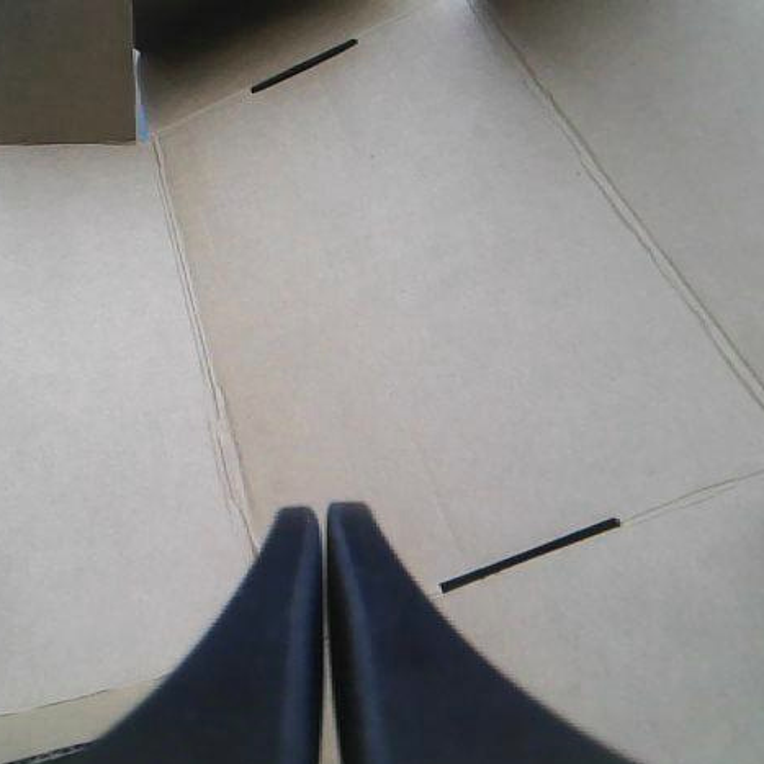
Does the direction the gripper faces take it within 2 inches of the strip at (607, 524)? (Y/N)
N
How far must I push the gripper forward so the fingertips line up with the strip at (607, 524) in inches?
5.1 inches
